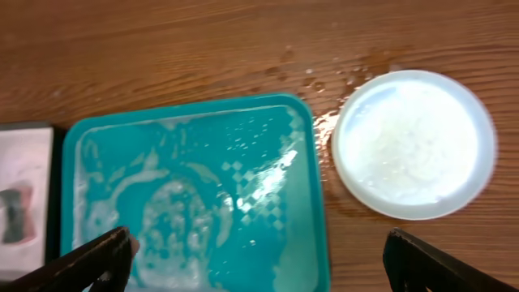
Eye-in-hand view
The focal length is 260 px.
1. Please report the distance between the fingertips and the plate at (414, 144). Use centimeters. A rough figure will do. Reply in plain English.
Straight-line range from the fingertips to the plate at (414, 144): 32 cm.
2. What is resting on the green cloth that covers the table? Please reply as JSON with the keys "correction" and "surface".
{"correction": "There is no green cloth; the things rest on a bare surface.", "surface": "brown wood"}
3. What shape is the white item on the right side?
It is round.
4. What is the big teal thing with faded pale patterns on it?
A tray
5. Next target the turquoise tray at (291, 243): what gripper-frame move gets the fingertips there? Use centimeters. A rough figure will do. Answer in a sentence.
The fingertips will meet the turquoise tray at (291, 243) after a gripper-frame move of 5 cm to the right, 20 cm down and 20 cm forward.
